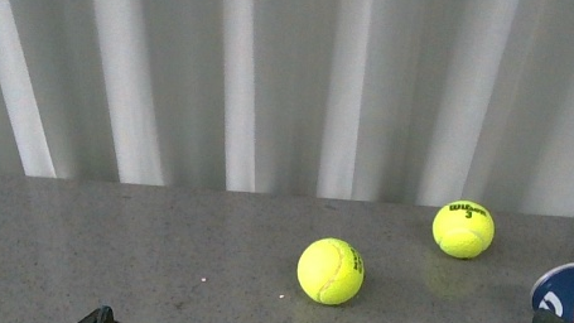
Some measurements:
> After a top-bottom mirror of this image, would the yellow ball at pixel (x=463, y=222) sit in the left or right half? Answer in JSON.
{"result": "right"}
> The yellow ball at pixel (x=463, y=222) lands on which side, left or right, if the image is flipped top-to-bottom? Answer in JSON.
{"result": "right"}
